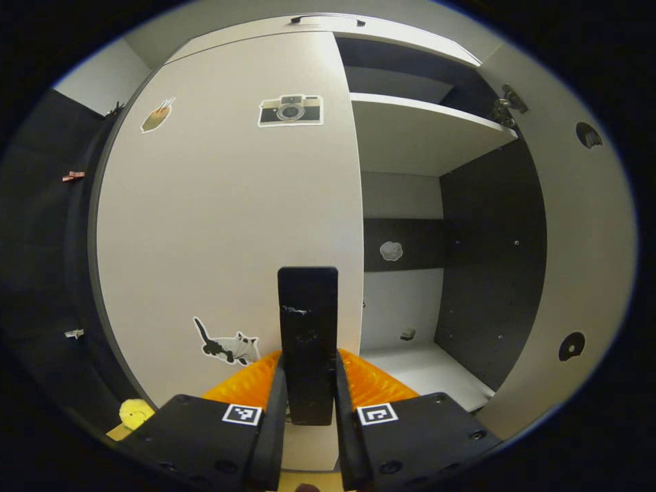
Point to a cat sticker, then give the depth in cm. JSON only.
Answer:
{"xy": [227, 345], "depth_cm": 13.7}

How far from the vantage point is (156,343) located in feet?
0.44

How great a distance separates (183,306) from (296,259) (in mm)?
100

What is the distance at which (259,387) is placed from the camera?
0.264 ft

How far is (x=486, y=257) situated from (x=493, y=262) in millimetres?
19

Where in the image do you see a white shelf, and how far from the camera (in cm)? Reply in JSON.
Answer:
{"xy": [417, 133], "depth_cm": 24.8}

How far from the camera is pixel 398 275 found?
459 mm

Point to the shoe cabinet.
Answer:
(404, 41)

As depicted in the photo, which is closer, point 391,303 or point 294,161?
point 294,161

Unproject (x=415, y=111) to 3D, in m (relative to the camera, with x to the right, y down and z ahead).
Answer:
(0.105, -0.174, 0.193)

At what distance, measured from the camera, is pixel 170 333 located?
13.4 cm

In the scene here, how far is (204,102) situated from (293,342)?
0.23 meters

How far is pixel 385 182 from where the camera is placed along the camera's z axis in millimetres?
452

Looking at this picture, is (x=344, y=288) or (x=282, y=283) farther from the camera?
(x=344, y=288)

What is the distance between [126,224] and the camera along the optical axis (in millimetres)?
130

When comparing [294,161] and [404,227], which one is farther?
[404,227]

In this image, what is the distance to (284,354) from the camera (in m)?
0.10

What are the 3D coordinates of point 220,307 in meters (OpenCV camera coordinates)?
(-0.076, 0.051, 0.137)

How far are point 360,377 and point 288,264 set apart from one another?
90 millimetres

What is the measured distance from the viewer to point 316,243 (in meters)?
0.14
